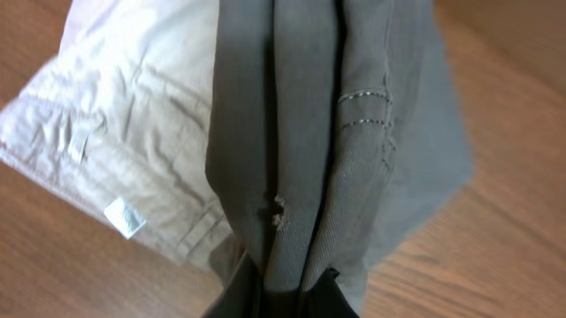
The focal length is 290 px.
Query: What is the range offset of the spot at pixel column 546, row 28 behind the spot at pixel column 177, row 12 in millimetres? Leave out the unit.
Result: 76
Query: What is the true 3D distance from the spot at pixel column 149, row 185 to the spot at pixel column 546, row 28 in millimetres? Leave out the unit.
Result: 483
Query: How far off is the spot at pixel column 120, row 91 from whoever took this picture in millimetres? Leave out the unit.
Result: 263
